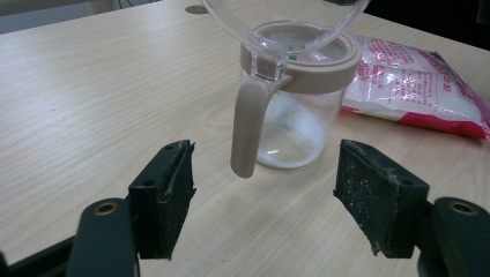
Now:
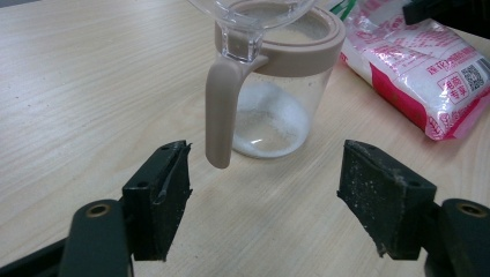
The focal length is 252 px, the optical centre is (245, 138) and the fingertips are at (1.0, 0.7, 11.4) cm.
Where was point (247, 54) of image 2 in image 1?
[274, 75]
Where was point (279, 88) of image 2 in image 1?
[297, 103]
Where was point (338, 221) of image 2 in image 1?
[355, 229]
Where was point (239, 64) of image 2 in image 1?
[267, 83]
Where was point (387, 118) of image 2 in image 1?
[400, 132]
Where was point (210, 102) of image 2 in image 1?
[239, 116]
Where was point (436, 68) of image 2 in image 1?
[448, 84]
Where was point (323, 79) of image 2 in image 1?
[340, 95]
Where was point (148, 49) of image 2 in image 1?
[170, 64]
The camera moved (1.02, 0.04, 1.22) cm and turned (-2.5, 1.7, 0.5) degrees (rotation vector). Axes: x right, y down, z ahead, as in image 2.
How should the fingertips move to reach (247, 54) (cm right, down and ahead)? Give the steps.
Same point in image 1: (274, 75)
Lens distortion: small
With the camera's turn undone = (274, 75) rotated by (2.5, -1.7, -0.5) degrees = (266, 63)
Disparity in x = 266 - 247 = 19 px
Pixels from centre = 266 - 245 = 21 px
Depth = (focal length × move right - pixels from centre × move ahead) / disparity = (252 × 1.02 - 21 × 1.22) / 19 = (257.04 - 25.62) / 19 = 231.42 / 19 = 12.2 cm
Right of the camera = (x - centre x) × depth / focal length = (247 - 245) × 12.2 / 252 = 0.1 cm
Down from the camera = (y - centre y) × depth / focal length = (54 - 138) × 12.2 / 252 = -4.1 cm
Offset = (right, down, depth) - fingertips = (0.1, -4.1, 12.2) - (1.0, 0.7, 11.4) = (-0.9, -4.8, 0.8) cm
Between the fingers? no
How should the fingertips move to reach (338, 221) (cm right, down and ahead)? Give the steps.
Same point in image 1: (355, 229)
Lens distortion: small
With the camera's turn undone = (355, 229) rotated by (2.5, -1.7, -0.5) degrees = (345, 215)
Disparity in x = 345 - 338 = 7 px, too small to triangulate
Estimated depth ≈ 16.5 cm
Right of the camera = (x - centre x) × depth / focal length = (338 - 245) × 16.5 / 252 = 6.1 cm
Down from the camera = (y - centre y) × depth / focal length = (221 - 138) × 16.5 / 252 = 5.4 cm
Offset = (right, down, depth) - fingertips = (6.1, 5.4, 16.5) - (1.0, 0.7, 11.4) = (5.1, 4.7, 5.1) cm
Between the fingers? no
